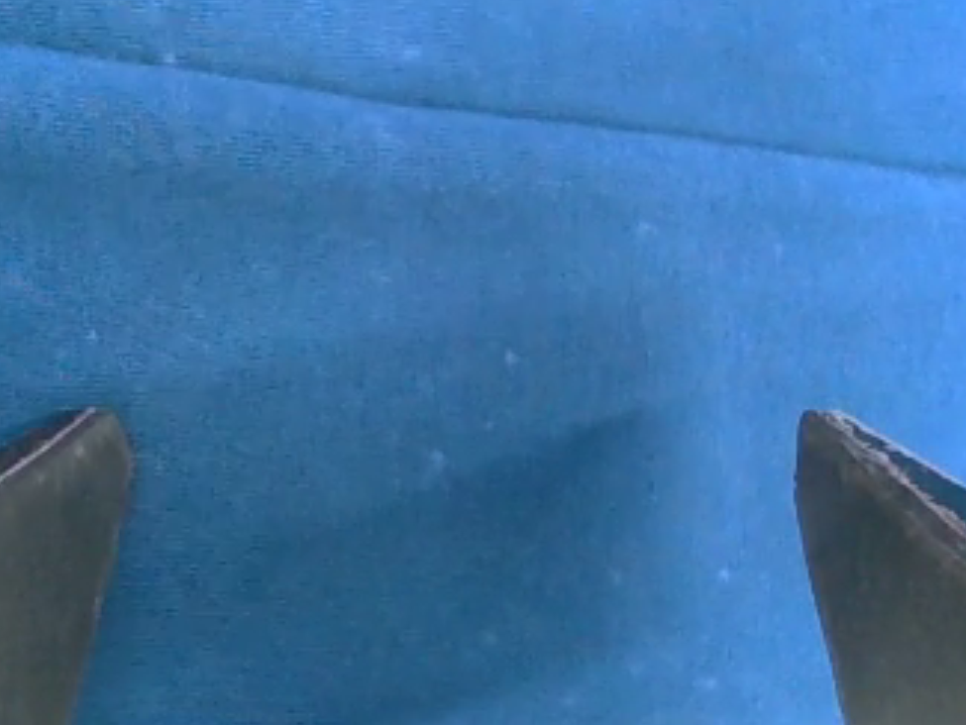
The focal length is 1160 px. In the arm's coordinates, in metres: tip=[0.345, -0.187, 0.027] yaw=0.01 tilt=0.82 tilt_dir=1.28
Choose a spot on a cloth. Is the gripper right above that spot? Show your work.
Cloth: pixel (462, 22)
Spot straight below the gripper: (417, 407)
Error right in the picture ≈ 0.007 m
Error up in the picture ≈ 0.055 m
Picture right, in the arm's axes = (cos(yaw), sin(yaw)) = (cos(0.01), sin(0.01)) = (1.000, 0.010)
Picture up, in the arm's axes = (-sin(yaw), cos(yaw)) = (-0.010, 1.000)
Move = error right × picture right + error up × picture up = 0.007 × (1.000, 0.010) + 0.055 × (-0.010, 1.000) = (0.006, 0.055) m
Goal = tip + move = (0.345, -0.187) + (0.006, 0.055) = (0.351, -0.132) m
Length of the move = √(0.006² + 0.055²) = 0.055 m
Lined up (within 0.02 m)? 0.055 ≥ 0.02, so no
